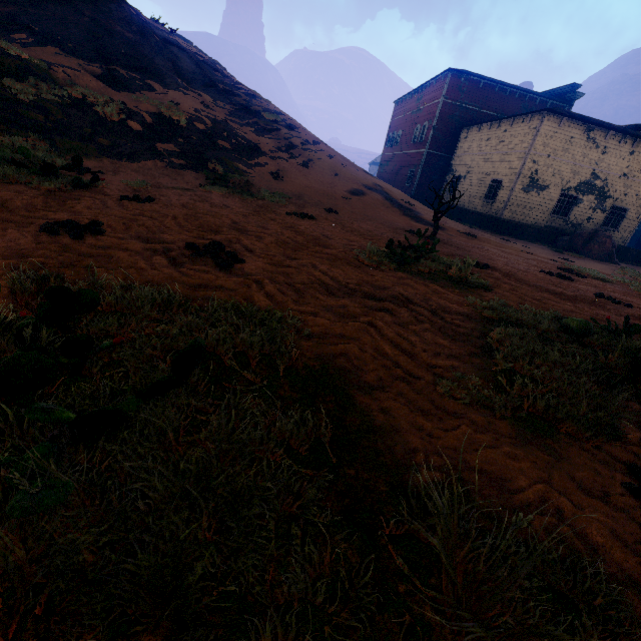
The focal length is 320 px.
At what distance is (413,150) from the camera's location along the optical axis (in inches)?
1282

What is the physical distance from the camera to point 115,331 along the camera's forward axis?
213 cm

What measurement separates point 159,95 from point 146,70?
1937 mm

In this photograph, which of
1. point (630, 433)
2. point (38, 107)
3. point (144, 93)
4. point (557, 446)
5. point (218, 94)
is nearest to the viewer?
point (557, 446)

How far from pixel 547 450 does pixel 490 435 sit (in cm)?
39

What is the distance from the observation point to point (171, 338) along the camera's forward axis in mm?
2305

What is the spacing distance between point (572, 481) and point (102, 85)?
1716cm

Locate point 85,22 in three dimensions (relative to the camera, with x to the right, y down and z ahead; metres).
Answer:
(-10.23, -12.97, 13.95)

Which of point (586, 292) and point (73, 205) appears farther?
point (586, 292)

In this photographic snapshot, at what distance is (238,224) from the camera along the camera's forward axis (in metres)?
6.38

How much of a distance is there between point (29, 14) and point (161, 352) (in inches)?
757

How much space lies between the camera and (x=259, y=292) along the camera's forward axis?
11.1ft

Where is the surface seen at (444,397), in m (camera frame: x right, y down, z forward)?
(0.90, 0.56, 2.33)

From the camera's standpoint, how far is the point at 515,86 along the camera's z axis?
92.8 feet

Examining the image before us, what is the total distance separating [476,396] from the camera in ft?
7.73

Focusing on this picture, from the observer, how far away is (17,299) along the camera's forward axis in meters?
2.34

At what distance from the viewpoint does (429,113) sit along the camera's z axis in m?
30.0

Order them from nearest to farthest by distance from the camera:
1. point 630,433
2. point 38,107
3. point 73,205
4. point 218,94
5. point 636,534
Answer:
point 636,534 → point 630,433 → point 73,205 → point 38,107 → point 218,94

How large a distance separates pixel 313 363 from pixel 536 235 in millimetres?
25433

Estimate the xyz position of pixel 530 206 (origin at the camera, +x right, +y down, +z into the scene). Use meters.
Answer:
(13.77, -7.46, 21.03)

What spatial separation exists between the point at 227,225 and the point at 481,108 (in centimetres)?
3229

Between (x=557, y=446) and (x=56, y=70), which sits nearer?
(x=557, y=446)

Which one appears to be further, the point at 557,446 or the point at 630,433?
the point at 630,433
